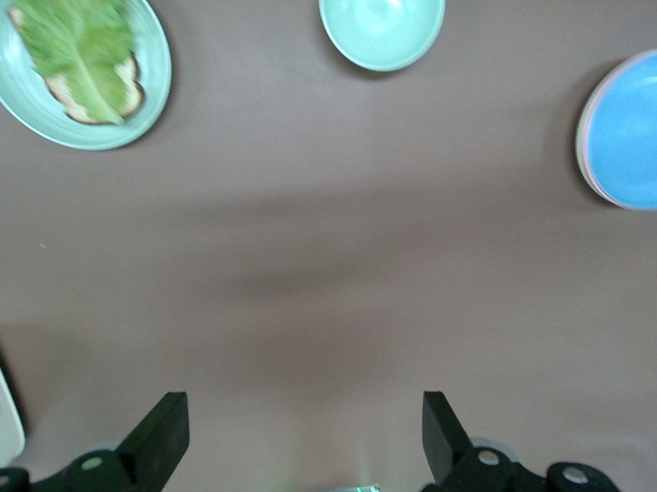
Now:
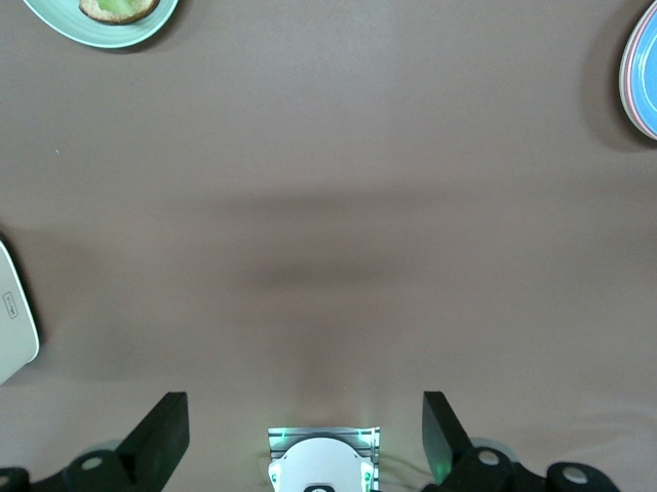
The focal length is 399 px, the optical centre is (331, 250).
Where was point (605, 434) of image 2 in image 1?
hidden
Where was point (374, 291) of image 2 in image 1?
[364, 354]
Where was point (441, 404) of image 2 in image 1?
on the gripper
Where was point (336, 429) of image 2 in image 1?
[335, 490]
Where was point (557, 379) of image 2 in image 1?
[543, 420]
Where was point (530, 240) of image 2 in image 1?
[506, 295]
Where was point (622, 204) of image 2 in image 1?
[585, 257]
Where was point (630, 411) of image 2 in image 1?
[611, 443]
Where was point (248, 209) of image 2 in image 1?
[239, 287]
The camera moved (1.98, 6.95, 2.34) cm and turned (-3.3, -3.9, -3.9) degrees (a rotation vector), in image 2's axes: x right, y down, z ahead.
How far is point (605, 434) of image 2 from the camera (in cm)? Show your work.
In image 1: hidden, so can't triangulate
Depth ≈ 70.0 cm
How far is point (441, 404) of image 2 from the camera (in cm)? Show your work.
In image 1: it moves with the camera, so can't triangulate
Depth ≈ 13.5 cm
